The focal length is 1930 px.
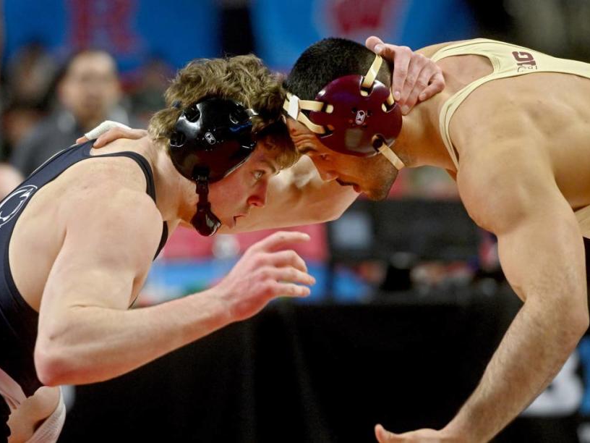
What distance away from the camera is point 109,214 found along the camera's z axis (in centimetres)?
519

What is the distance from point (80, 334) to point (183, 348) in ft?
14.9

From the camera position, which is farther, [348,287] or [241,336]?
[348,287]

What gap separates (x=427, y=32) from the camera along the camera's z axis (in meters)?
17.4

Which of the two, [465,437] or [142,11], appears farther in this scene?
[142,11]

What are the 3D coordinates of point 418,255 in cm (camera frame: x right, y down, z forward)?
(79, 22, 1234)

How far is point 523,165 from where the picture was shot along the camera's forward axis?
5519 millimetres

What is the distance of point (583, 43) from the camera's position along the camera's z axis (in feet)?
57.1

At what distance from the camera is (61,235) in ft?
17.6

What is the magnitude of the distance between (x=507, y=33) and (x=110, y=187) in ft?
41.4

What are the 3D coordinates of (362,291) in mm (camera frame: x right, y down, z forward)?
(457, 471, 13026)

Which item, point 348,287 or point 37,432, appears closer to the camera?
point 37,432

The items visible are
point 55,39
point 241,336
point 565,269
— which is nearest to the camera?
point 565,269

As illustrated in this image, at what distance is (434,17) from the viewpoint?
689 inches

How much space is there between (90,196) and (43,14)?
12.0 meters

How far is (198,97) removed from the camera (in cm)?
630

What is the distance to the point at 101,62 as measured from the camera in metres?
12.4

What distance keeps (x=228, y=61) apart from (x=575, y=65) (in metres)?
1.19

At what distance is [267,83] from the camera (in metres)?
6.72

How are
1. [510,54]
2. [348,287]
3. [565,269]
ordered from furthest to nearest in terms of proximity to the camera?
[348,287], [510,54], [565,269]

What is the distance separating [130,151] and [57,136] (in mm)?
6361

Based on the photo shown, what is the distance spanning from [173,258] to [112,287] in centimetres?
1007

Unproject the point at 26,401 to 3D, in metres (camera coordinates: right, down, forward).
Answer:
(-0.89, 0.59, 6.35)
